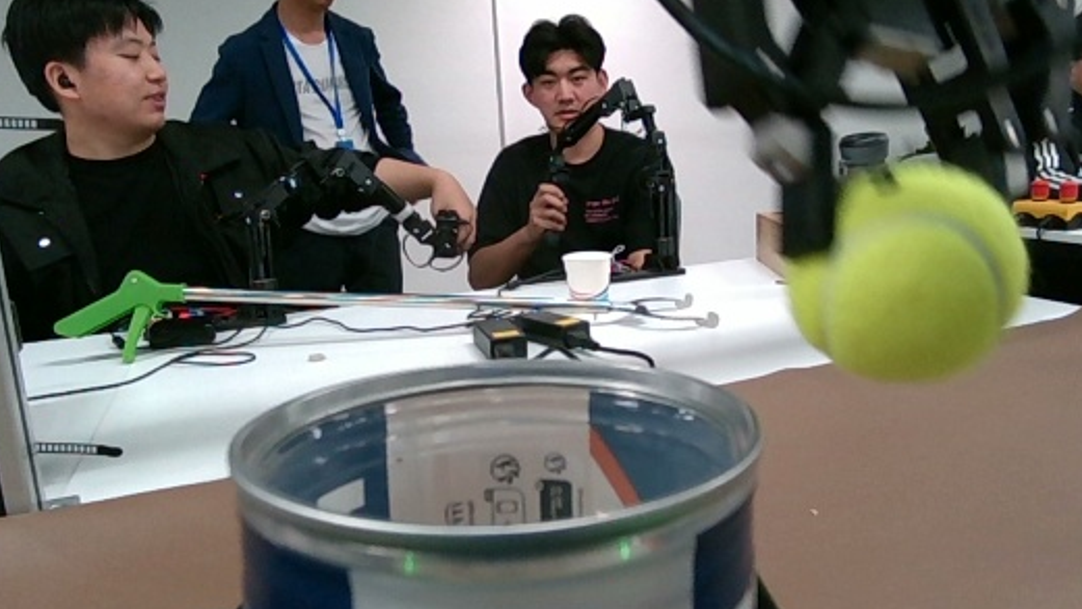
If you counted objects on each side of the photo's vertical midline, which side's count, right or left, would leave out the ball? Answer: Left.
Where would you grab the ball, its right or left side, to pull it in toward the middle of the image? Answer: Left.
